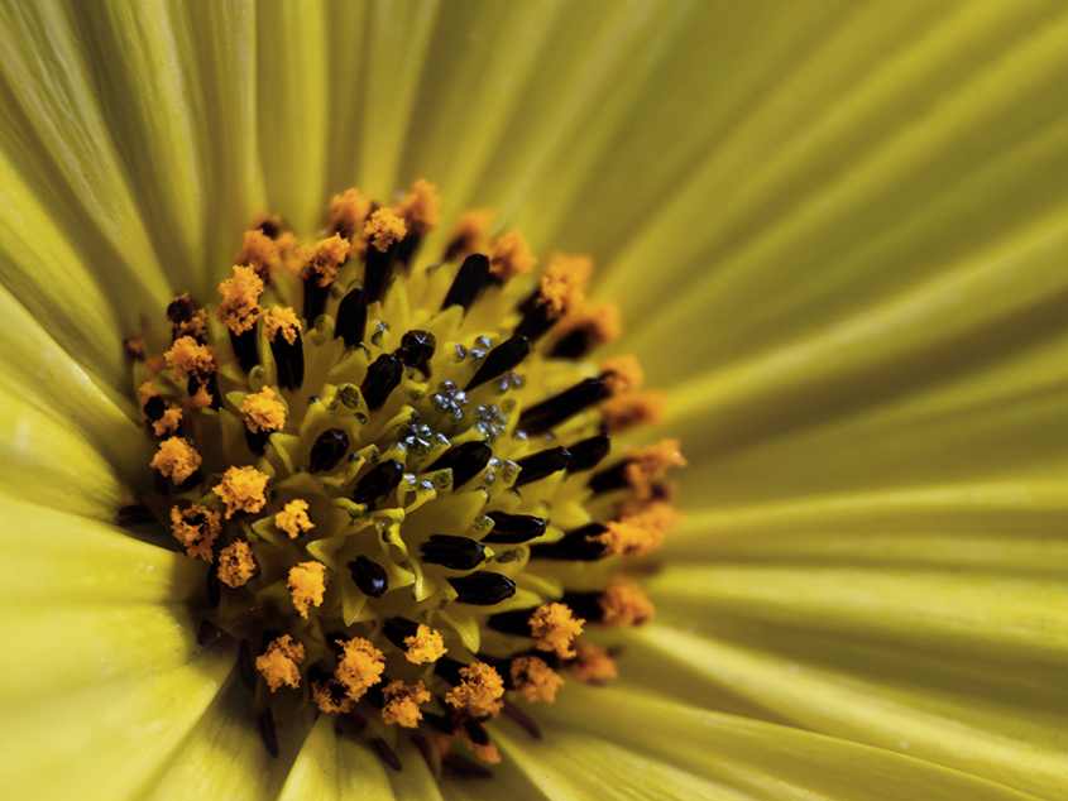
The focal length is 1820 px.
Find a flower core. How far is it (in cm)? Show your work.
Pixel: (406, 475)
Edge pixels: (274, 217), (537, 733)
Size in pixels = sqrt((537 - 274)**2 + (733 - 217)**2) = 579 px
Real size ~ 1.3 cm
Depth = focal length * real size / size in pixels = 1820 * 1.3 / 579 = 4.1 cm
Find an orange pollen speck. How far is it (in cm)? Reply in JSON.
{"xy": [641, 529], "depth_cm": 4.3}
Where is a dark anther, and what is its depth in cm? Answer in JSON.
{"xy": [561, 406], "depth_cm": 4.3}
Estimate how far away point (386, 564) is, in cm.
3.9
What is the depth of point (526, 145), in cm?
4.5
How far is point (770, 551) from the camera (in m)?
0.045
